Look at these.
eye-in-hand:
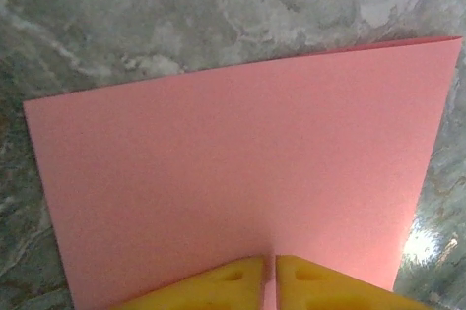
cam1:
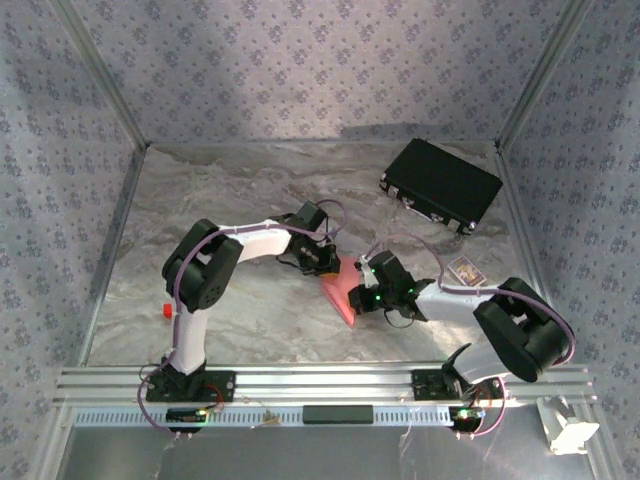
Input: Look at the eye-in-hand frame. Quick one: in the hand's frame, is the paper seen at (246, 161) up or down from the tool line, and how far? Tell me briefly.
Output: Estimate: 3.3cm up.
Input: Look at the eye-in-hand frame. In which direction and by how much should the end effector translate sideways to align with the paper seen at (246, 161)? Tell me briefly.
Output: Approximately 0.4cm left.
